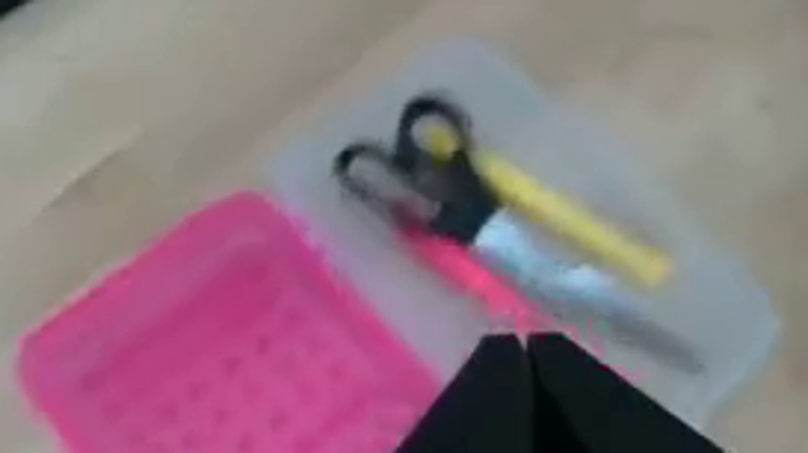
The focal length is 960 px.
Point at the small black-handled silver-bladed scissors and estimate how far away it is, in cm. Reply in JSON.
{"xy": [415, 185], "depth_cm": 47.8}
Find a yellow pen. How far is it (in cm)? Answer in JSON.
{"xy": [522, 190], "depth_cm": 47.8}
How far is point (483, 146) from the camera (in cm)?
49.7
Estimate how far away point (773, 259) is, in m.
0.482
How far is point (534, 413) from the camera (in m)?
0.085
